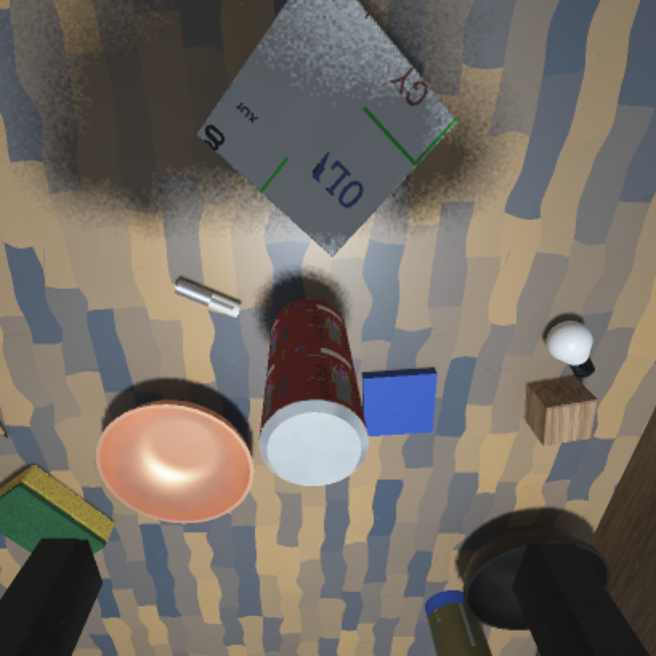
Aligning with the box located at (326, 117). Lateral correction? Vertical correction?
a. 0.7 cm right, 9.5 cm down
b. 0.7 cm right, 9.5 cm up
b. 0.7 cm right, 9.5 cm up
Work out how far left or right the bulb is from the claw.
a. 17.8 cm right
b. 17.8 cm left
a. 17.8 cm right
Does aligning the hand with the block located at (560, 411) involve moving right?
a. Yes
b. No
a. Yes
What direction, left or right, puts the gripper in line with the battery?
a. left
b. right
a. left
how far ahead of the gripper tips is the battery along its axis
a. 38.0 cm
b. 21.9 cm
b. 21.9 cm
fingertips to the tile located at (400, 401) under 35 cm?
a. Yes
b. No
a. Yes
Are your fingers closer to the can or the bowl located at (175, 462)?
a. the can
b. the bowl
a. the can
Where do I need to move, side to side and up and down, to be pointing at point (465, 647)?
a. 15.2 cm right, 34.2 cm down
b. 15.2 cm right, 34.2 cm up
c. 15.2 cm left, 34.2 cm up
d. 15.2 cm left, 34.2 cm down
a. 15.2 cm right, 34.2 cm down
